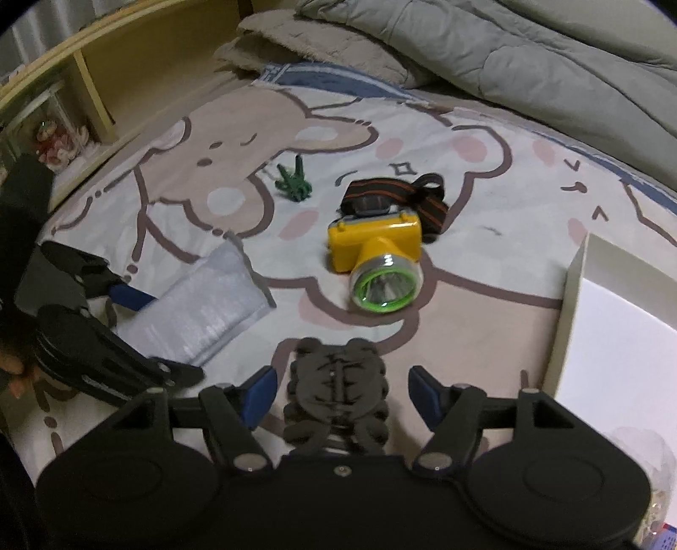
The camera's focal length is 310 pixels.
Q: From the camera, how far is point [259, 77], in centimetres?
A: Looks like 62.4 centimetres.
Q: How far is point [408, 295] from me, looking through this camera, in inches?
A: 9.2 inches, roughly.
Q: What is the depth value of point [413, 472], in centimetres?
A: Close to 5.4 centimetres.
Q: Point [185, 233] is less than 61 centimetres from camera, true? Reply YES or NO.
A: YES
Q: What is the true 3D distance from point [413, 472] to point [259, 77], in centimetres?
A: Straight line: 83.8 centimetres.
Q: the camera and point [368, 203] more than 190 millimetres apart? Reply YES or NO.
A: YES
